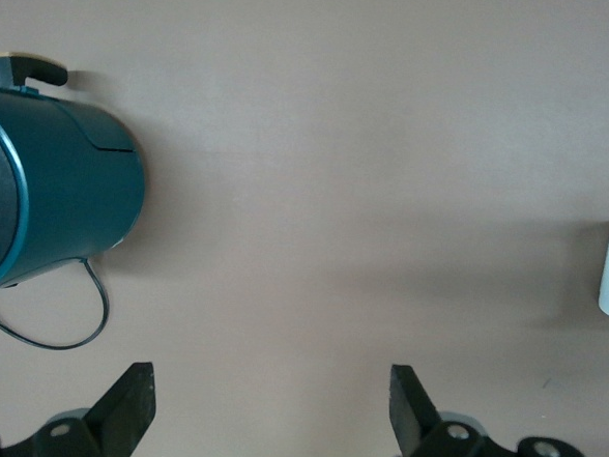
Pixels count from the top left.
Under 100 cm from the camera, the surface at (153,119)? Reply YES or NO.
YES
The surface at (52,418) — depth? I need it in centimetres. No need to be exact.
68 cm from the camera.
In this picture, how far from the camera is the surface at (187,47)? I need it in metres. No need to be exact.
It's about 0.58 m away.
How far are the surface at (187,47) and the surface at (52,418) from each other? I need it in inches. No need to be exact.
Approximately 26 in.
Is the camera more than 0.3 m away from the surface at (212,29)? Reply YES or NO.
YES
